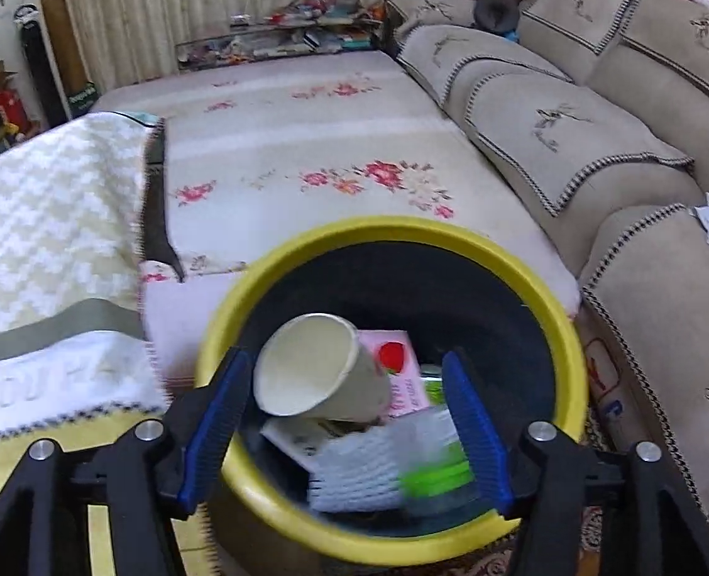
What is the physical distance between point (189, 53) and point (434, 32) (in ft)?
4.954

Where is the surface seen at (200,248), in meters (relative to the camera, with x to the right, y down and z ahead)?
(-0.387, -0.097, 0.916)

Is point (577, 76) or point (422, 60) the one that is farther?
point (422, 60)

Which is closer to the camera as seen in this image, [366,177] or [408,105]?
[366,177]

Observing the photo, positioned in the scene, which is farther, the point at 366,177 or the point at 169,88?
the point at 169,88

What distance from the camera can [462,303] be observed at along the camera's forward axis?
0.297 m

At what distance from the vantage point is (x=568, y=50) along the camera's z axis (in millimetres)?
1224

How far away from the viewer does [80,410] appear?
0.138 metres

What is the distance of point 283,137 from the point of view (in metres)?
1.286

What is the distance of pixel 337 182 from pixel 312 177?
7.9cm

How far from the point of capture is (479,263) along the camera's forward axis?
270 mm

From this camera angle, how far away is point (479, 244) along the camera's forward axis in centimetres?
26.5

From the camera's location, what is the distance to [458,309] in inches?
11.99

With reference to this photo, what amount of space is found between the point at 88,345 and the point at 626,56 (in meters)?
1.651

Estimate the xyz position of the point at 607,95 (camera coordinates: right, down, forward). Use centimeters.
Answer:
(95.4, -69.1, 108.0)

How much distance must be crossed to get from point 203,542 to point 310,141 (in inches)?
51.13

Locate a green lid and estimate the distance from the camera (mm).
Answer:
(434, 468), 220 mm

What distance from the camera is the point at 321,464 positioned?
0.238 m
